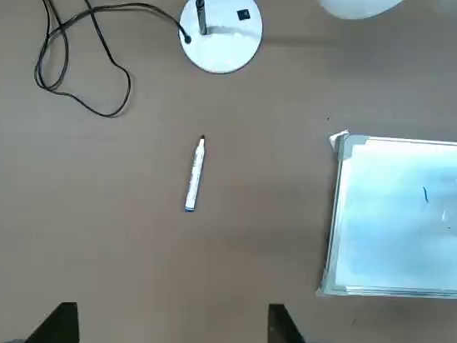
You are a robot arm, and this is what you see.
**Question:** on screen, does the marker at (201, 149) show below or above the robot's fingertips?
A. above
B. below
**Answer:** A. above

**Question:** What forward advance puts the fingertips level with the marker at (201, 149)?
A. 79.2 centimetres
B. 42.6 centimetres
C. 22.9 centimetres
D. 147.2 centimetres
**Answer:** B. 42.6 centimetres

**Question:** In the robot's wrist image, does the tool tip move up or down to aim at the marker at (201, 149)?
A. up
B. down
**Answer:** A. up

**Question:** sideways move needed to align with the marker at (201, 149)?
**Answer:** Right 1.7 centimetres

